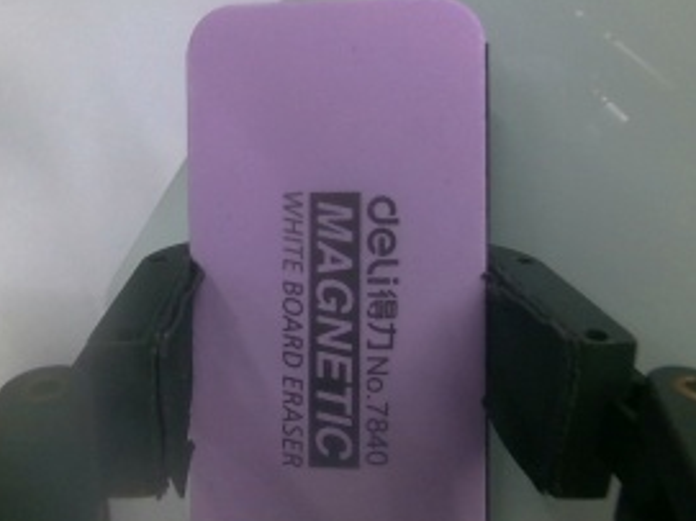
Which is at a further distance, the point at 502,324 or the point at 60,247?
the point at 60,247

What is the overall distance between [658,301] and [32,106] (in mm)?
278

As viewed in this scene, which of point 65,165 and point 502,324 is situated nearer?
point 502,324

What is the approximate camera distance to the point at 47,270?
0.716 feet

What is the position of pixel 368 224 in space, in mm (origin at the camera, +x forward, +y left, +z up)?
(88, -3, 6)

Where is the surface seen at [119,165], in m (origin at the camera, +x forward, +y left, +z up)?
(0.260, 0.111, 0.046)

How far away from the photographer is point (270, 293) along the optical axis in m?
0.089

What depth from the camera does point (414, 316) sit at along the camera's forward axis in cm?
8.9

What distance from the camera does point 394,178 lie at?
8.8cm

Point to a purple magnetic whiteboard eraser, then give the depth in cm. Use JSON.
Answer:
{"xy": [337, 278], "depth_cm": 8.9}

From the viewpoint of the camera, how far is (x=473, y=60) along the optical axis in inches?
3.44

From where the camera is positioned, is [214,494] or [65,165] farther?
[65,165]

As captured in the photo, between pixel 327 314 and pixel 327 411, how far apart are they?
0.052ft

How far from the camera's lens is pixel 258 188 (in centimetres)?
8.8

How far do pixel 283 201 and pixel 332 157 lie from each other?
1.0 centimetres

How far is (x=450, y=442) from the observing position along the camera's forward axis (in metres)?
0.090

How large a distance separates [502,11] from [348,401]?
0.307 feet

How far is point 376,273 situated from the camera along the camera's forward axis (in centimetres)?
8.9
